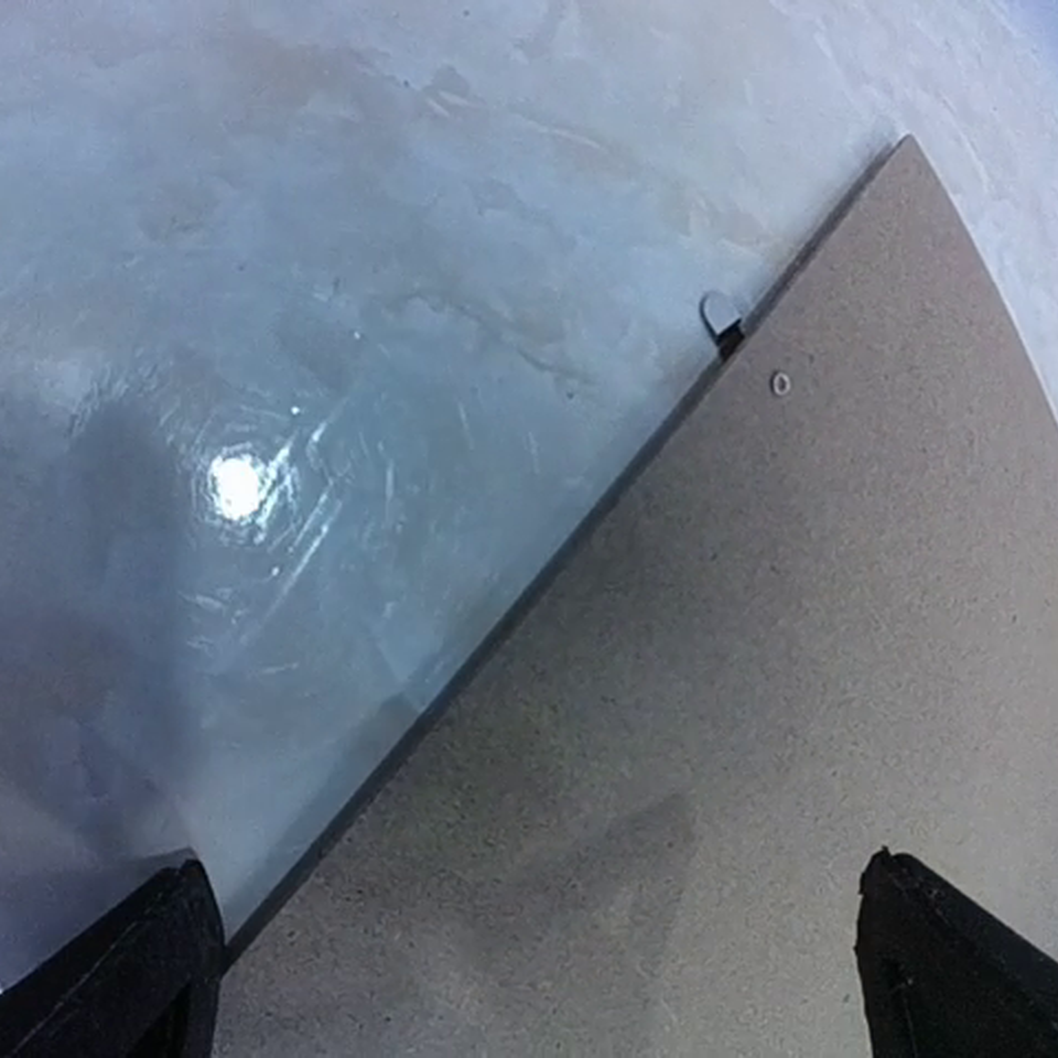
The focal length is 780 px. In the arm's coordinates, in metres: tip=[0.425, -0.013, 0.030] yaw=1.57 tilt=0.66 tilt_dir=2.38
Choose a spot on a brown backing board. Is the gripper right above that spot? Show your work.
Brown backing board: pixel (834, 640)
Spot straight below the gripper: (472, 863)
Gap right in the image: about 0.080 m
Gap up in the image: about 0.027 m
Image right, in the arm's axes = (cos(yaw), sin(yaw)) = (cos(1.57), sin(1.57)) = (0.001, 1.000)
Image up, in the arm's axes = (-sin(yaw), cos(yaw)) = (-1.000, 0.001)
Move = gap right * image right + gap up * image up = 0.080 * (0.001, 1.000) + 0.027 * (-1.000, 0.001) = (-0.027, 0.080) m
New position = tip + move = (0.425, -0.013) + (-0.027, 0.080) = (0.398, 0.067) m
Length of the move = sqrt((-0.027)^2 + 0.080^2) = 0.084 m
Lined up (within 0.02 m)? 0.084 >= 0.02, so no
